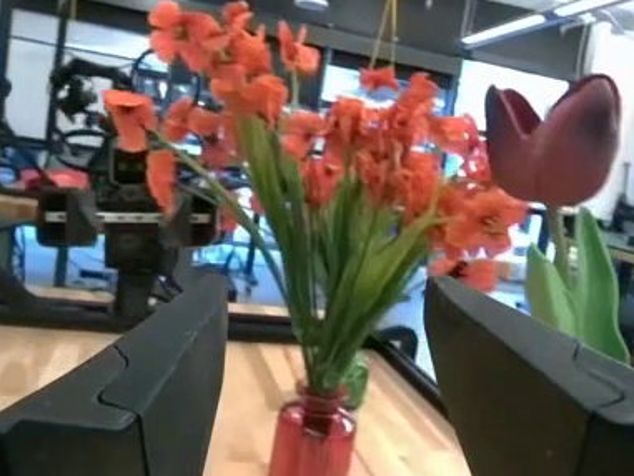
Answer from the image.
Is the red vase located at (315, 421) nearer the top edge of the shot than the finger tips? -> No.
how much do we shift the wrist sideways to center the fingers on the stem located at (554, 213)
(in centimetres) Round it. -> Should be 8 centimetres right.
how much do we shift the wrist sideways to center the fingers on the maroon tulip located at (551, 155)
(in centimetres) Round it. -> Should be 8 centimetres right.
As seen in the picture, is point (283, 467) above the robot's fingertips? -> No.
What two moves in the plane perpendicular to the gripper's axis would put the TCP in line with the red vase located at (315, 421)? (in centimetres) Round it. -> In the end effector's frame, pointing the fingers straight at the red vase located at (315, 421) calls for a shift of 1 centimetre right and 19 centimetres down.
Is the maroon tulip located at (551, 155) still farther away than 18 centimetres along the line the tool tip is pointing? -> No
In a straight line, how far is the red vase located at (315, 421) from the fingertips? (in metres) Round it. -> The red vase located at (315, 421) is 0.26 metres away.
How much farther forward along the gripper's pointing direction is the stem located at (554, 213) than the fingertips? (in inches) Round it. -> Approximately 3 inches.
